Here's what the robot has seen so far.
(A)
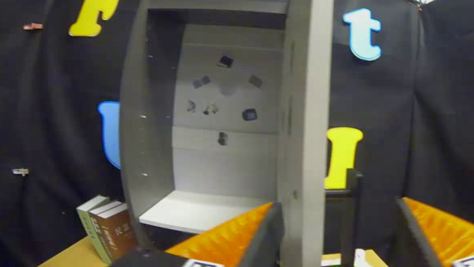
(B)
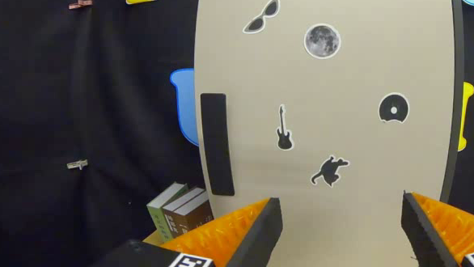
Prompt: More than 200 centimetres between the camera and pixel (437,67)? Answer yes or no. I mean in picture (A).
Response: No

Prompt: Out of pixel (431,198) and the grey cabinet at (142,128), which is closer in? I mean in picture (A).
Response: grey cabinet at (142,128)

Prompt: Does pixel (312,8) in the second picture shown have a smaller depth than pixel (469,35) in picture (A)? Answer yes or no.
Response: Yes

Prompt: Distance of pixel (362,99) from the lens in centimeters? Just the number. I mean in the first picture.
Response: 115.7

